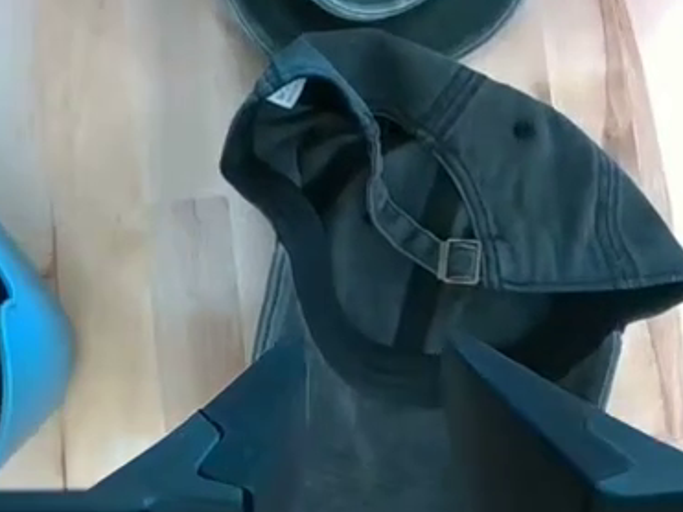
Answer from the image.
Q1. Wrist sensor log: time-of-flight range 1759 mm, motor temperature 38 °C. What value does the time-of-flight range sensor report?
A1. The time-of-flight range sensor reports 1759 mm.

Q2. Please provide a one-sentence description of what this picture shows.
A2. A dark, faded baseball cap with an adjustable buckled strap lies on a light wooden surface beneath two dark gripper jaws, with a blue object at the left edge and a dark round item at the top.

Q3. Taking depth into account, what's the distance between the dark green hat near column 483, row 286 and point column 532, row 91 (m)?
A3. 0.111 m

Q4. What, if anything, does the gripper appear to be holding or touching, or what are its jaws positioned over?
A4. The jaws are over the cap's brim.

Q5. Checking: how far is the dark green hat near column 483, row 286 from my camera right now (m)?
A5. 0.302 m

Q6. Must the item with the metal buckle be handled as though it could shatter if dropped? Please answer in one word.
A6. No

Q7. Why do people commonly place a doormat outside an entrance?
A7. People place a doormat outside an entrance so that visitors can wipe dirt and moisture from their shoes.

